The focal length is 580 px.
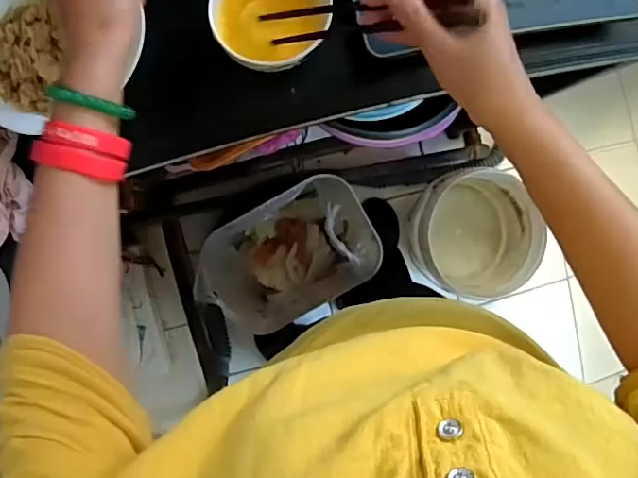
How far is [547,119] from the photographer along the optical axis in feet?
1.087

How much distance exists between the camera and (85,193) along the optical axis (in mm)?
327

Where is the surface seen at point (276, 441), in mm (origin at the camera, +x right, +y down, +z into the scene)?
(-18, 87, 240)

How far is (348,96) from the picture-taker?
54.3 cm

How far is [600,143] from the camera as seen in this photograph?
56.31 inches

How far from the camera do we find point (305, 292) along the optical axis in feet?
3.836

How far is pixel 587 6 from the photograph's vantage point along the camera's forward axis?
49.2 cm

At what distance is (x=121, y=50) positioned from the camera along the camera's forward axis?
0.336 metres

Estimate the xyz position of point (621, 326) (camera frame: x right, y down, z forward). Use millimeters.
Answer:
(207, 58, 357)

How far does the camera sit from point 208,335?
1.287 metres

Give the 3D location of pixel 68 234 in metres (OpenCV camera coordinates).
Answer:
(-0.150, -0.004, 0.327)

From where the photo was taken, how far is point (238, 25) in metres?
0.481

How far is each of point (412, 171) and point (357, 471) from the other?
1.143 meters
